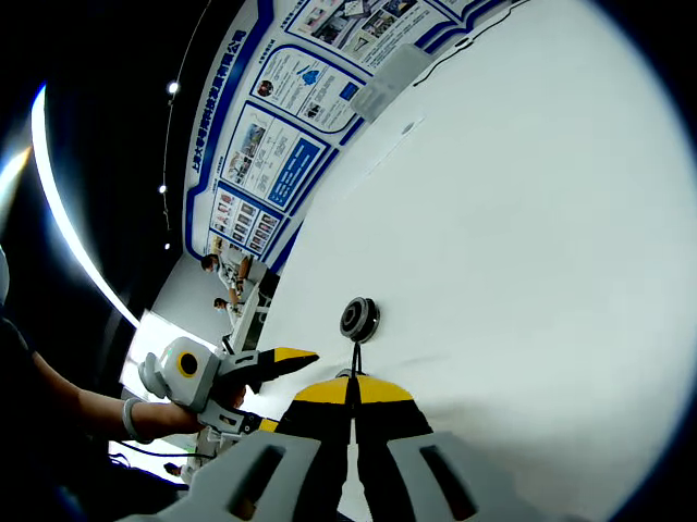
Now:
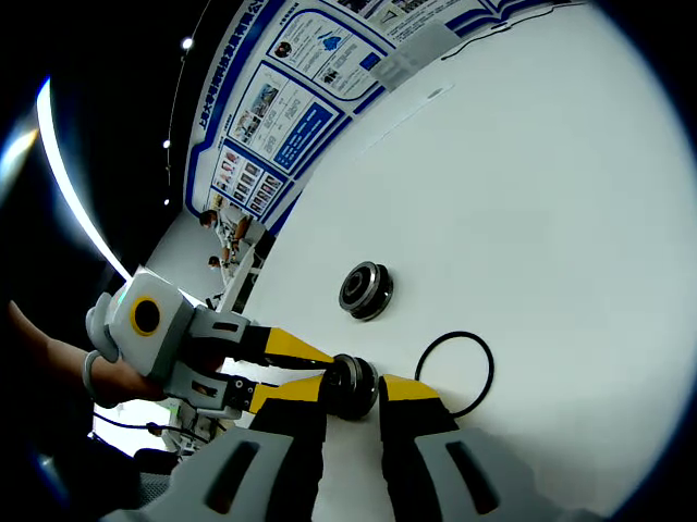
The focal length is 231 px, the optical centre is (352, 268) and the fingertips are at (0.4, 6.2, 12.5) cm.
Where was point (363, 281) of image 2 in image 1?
[356, 313]
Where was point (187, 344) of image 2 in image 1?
[218, 380]
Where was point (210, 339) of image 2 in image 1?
[235, 370]
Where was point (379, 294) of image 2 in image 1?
[369, 321]
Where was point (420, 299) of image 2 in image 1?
[410, 318]
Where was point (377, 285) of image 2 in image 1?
[366, 315]
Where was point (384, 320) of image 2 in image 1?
[376, 341]
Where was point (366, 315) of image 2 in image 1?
[362, 338]
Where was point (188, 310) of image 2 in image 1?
[216, 358]
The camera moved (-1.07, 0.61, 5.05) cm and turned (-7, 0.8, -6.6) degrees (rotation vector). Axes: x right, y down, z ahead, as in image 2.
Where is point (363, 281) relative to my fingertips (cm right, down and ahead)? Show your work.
Same point in image 1: (356, 313)
Lens distortion: small
Corrected for the turn = (356, 313) rotated by (7, -0.8, 6.6) degrees = (349, 284)
Shift in x = 349 - 363 = -14 px
Pixels from centre = 349 - 352 = -3 px
Depth = (focal length * move right - pixels from centre * move ahead) / shift = (231 * (-1.07) - (-3) * 5.05) / (-14) = (-247.17 - (-15.15)) / (-14) = -232.02 / (-14) = 16.6 cm
Right of the camera = (x - centre x) * depth / focal length = (363 - 352) * 16.6 / 231 = 0.8 cm
Down from the camera = (y - centre y) * depth / focal length = (281 - 268) * 16.6 / 231 = 0.9 cm
From the fingertips = (right, down, depth) - fingertips = (0.8, 0.9, 16.6) - (0.4, 6.2, 12.5) = (0.4, -5.3, 4.1) cm
Is that point where the fingertips would close? no
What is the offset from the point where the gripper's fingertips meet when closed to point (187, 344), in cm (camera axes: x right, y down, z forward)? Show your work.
Same point in image 1: (218, 380)
Lens distortion: too large to triangulate
Depth ~ 14.5 cm
Right of the camera ~ -13.4 cm
Down from the camera ~ 6.1 cm
From the fingertips = (right, down, depth) - fingertips = (-13.4, 6.1, 14.5) - (0.4, 6.2, 12.5) = (-13.8, -0.1, 2.0) cm
Is that point where the fingertips would close? no
